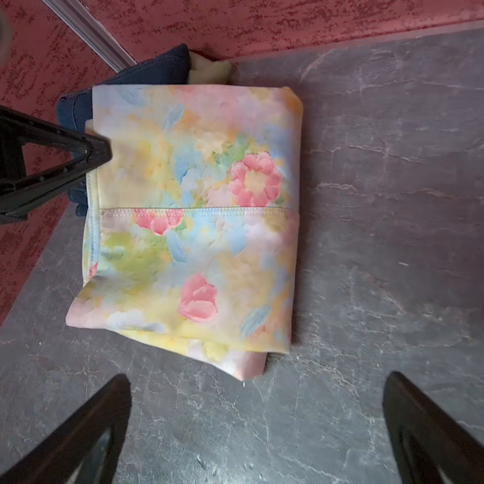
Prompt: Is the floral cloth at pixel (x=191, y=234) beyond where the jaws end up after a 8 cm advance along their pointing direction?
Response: Yes

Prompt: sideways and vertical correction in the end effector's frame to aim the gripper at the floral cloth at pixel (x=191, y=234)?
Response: 5.8 cm to the left; 2.2 cm down

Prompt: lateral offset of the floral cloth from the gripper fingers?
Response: 5.8 cm to the left

